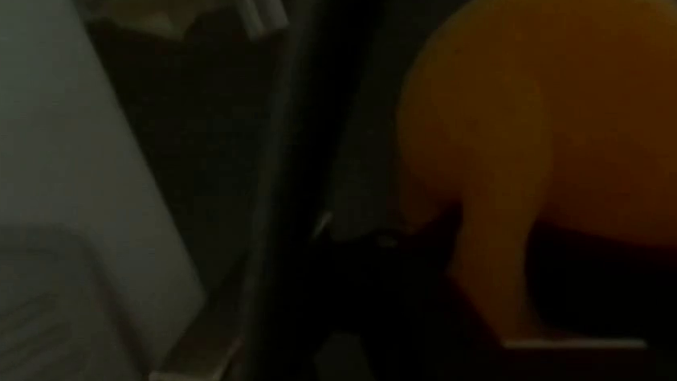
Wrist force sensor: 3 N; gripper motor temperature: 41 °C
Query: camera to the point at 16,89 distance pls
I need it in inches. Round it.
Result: 4 inches.
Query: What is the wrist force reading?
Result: The wrist force sensor reads 3 N.
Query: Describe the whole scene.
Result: The scene is very dark and blurry. A smooth orange shape fills much of the right, and a dark bar runs down the middle. Pale grey surfaces are on the left, with a dark background behind.
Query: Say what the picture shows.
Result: A dim, blurry close-up of a rounded orange object, a dark bar and pale grey surfaces.
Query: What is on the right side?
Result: A rounded orange object
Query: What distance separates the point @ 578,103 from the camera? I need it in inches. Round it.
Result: 5 inches.
